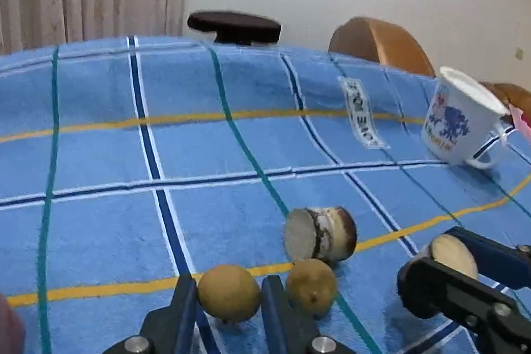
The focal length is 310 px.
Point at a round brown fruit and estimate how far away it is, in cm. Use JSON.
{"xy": [227, 289], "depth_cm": 12.2}
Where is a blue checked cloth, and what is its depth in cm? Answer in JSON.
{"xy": [94, 172], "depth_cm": 21.2}
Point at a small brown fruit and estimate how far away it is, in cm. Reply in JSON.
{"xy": [312, 286], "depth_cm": 13.7}
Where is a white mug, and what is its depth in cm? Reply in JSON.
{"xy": [464, 112], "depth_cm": 26.0}
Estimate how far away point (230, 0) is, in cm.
207.3
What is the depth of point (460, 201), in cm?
24.8
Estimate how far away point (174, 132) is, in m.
0.257
